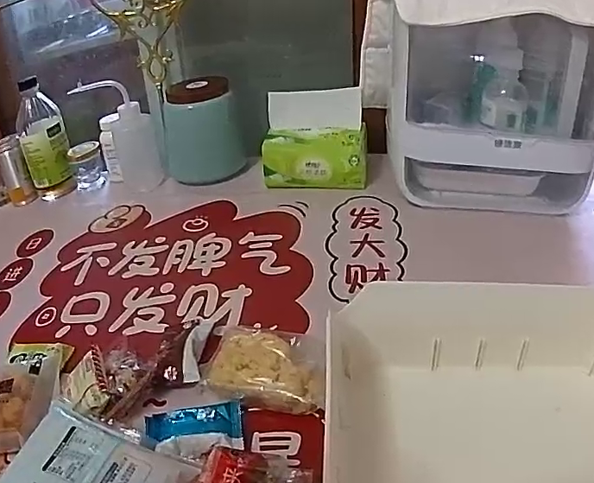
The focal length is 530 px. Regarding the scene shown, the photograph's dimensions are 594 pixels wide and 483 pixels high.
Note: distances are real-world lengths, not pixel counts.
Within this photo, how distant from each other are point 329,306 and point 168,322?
15.7 cm

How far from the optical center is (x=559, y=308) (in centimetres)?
37.6

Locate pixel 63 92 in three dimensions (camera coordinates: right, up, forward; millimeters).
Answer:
(-376, 264, 786)

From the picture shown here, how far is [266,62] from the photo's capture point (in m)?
0.764

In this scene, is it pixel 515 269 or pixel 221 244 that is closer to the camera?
pixel 515 269

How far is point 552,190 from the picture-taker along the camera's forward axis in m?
0.609

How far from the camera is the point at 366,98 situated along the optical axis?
27.56 inches

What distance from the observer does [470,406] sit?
382 millimetres

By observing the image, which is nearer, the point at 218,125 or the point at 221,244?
the point at 221,244

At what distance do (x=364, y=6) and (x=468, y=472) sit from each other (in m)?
0.616

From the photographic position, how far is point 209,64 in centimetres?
76.9

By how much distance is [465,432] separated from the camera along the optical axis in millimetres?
362

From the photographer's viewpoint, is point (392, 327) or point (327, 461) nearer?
point (327, 461)

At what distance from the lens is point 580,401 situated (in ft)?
1.230

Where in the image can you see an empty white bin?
[519,474]

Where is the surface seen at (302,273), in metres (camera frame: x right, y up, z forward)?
(0.006, -0.033, 0.546)

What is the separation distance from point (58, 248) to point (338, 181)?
0.372 meters

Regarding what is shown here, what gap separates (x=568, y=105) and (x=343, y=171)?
0.950ft
